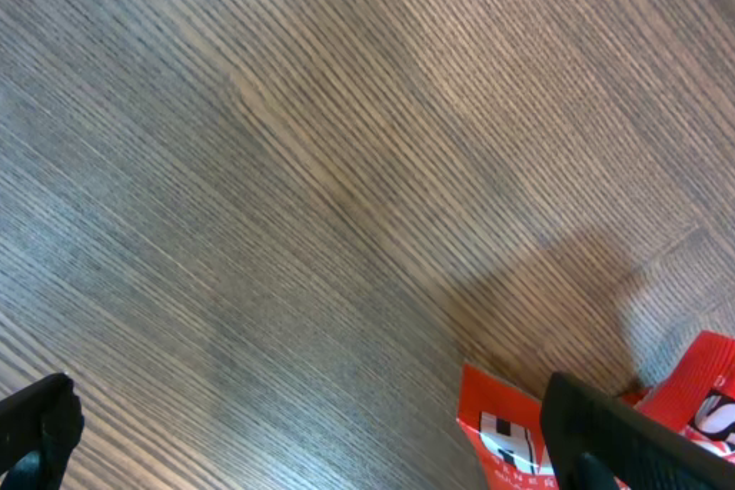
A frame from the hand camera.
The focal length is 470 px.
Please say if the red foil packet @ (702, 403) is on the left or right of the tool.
Right.

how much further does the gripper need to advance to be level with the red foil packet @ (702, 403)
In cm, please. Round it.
4 centimeters.

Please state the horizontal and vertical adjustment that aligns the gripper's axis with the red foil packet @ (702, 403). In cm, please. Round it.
Right 13 centimeters; down 5 centimeters.

